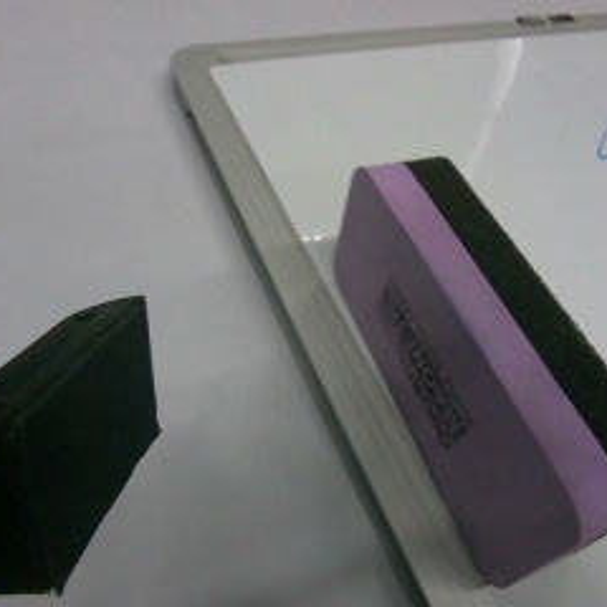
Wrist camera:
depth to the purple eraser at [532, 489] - 12.0cm
